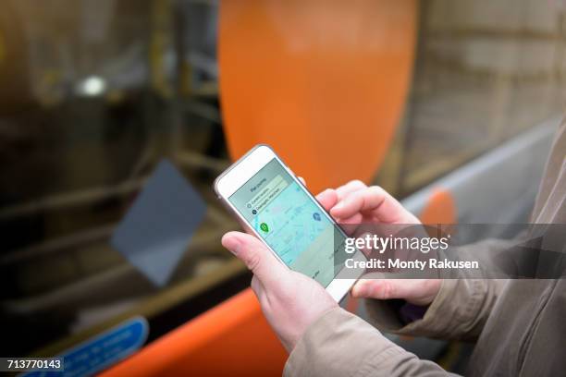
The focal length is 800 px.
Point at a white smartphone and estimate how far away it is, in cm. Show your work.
Location: (285, 216)
Endpoints: (235, 163), (348, 290)
Apparent span = √((348 - 235)² + (290 - 163)²) = 170 px
Actual span ≈ 12.6 cm
Depth = focal length × actual span / apparent span = 800 × 12.6 / 170 = 59.3 cm
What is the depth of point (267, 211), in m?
0.582
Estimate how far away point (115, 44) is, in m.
0.833
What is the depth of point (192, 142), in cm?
82.8
